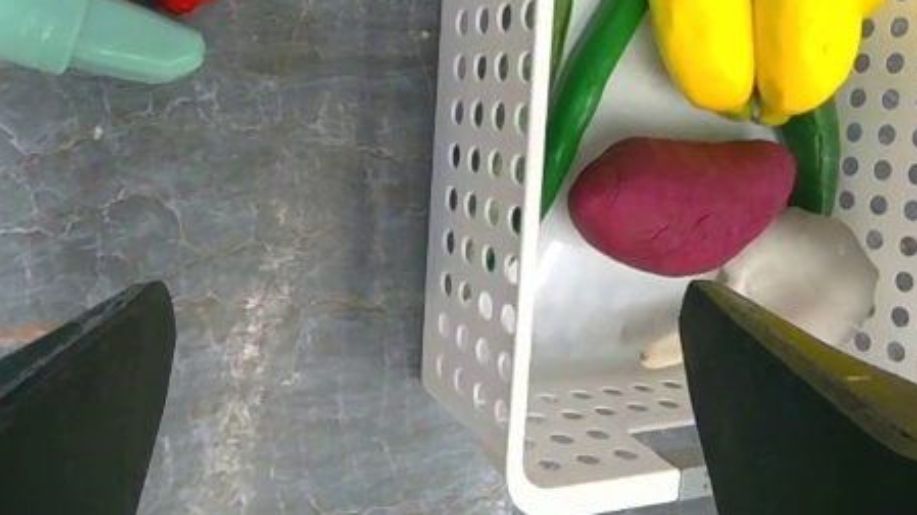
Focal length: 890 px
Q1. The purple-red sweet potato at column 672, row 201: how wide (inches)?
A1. around 2 in

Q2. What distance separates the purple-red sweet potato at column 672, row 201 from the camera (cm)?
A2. around 31 cm

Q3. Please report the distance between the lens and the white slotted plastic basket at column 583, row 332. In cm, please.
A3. around 36 cm

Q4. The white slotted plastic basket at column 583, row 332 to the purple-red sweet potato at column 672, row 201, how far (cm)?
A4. around 8 cm

